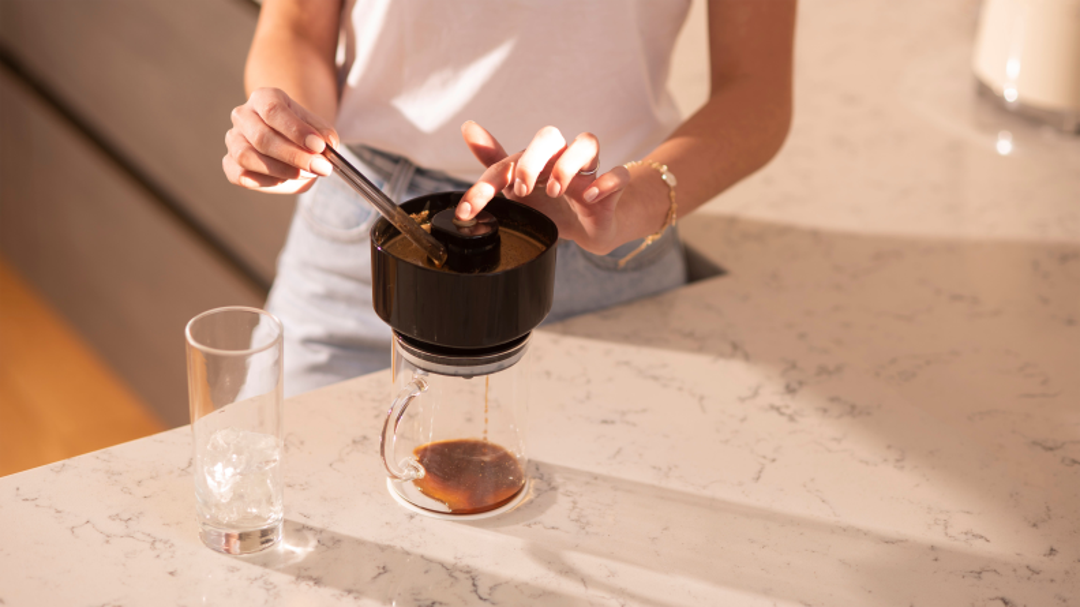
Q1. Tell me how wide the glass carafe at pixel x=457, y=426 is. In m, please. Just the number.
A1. 0.101

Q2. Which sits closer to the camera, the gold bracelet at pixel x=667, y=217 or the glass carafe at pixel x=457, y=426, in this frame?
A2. glass carafe

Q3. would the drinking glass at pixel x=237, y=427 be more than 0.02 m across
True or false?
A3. True

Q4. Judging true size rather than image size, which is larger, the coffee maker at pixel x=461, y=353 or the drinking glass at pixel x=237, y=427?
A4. coffee maker

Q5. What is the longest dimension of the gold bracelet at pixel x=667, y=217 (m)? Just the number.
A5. 0.081

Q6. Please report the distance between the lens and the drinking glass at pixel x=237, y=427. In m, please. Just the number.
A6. 0.848

